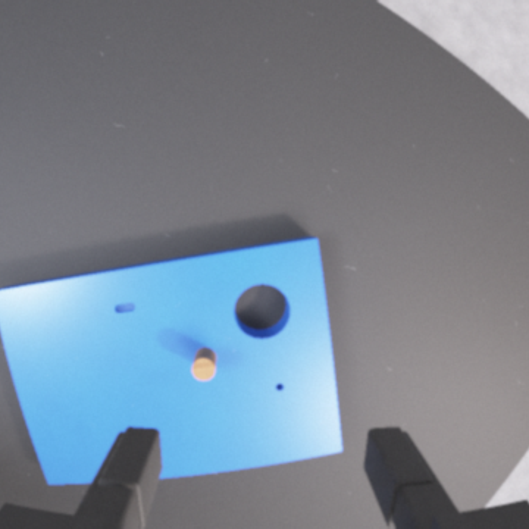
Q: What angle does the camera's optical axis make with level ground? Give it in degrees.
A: 82
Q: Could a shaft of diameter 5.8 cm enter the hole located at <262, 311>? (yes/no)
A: No.
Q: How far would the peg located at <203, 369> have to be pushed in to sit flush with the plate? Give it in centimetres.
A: 2.2
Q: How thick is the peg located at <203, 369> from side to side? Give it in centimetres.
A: 1.3
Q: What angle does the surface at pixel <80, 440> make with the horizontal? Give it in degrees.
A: 0
